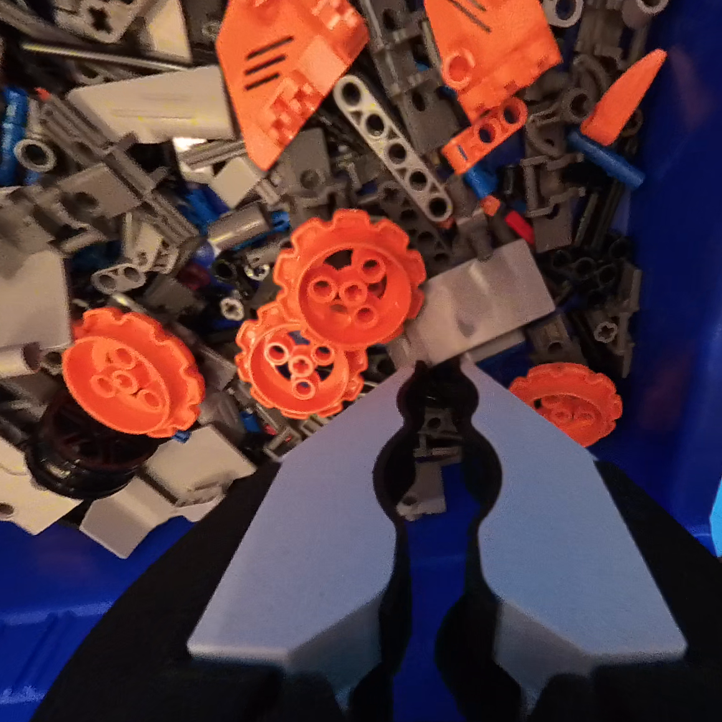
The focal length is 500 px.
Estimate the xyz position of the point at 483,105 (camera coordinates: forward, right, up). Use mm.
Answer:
(121, 29, 58)

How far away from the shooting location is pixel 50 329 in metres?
0.147

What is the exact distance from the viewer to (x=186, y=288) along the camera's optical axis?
15.9cm

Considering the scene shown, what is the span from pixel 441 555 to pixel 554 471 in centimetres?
8.8

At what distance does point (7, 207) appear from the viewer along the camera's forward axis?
14.2 cm

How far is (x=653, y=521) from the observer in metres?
0.073

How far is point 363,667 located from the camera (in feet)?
0.223

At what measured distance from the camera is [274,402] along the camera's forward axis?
15.7 cm

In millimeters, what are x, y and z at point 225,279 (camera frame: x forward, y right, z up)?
(159, -38, 22)

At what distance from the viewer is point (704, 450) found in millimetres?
130

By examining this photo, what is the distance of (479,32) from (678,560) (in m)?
0.119

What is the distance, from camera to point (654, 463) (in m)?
0.150

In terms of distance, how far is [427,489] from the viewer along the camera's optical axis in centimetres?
17.3

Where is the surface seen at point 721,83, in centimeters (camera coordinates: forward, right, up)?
(10.2, 7.6, 5.7)
